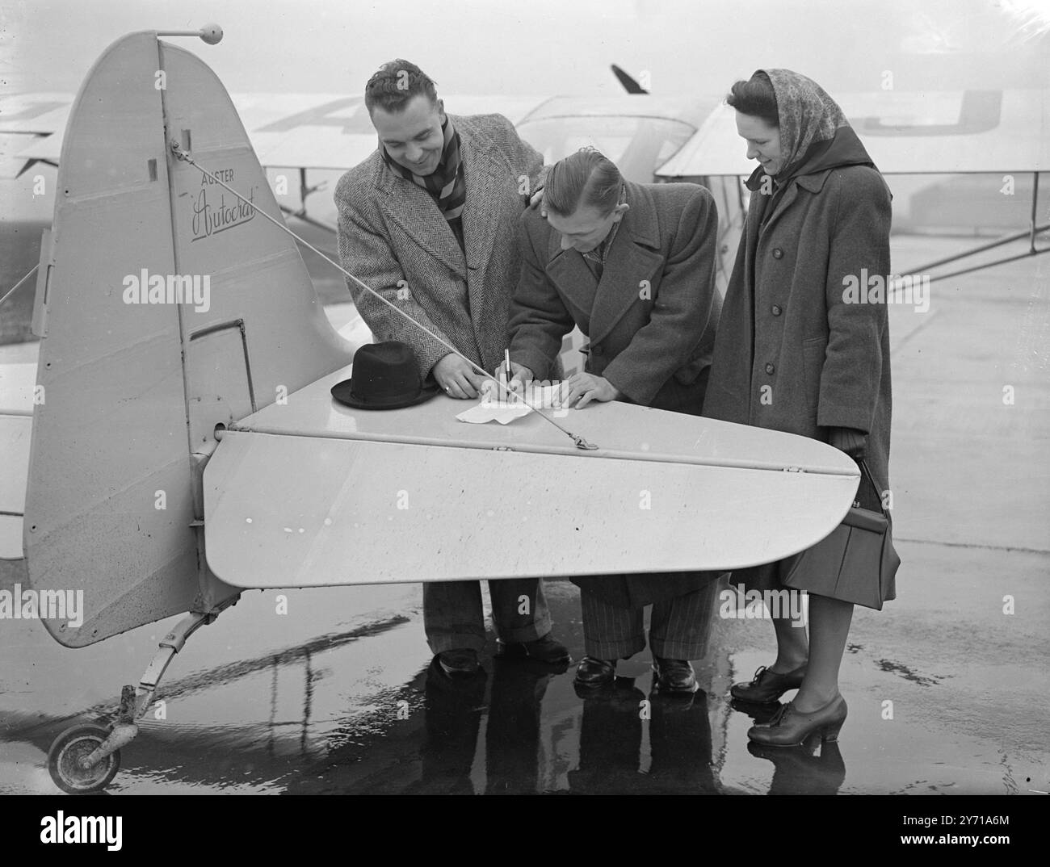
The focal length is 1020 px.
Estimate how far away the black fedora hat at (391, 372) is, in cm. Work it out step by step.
Edge pixels: (332, 396), (437, 384)
Physical size ≈ 32.0 cm
Size in pixels = sqrt((437 - 332)^2 + (396 - 384)^2) = 106 px
Distance from the camera = focal length * physical size / size in pixels = 1020 * 32.0 / 106 = 307.9 cm
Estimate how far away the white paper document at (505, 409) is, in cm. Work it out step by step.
Edge pixels: (457, 414), (566, 396)
Physical size ≈ 33.0 cm
Size in pixels = sqrt((566 - 457)^2 + (414 - 396)^2) = 110 px
Distance from the camera = focal length * physical size / size in pixels = 1020 * 33.0 / 110 = 306.0 cm
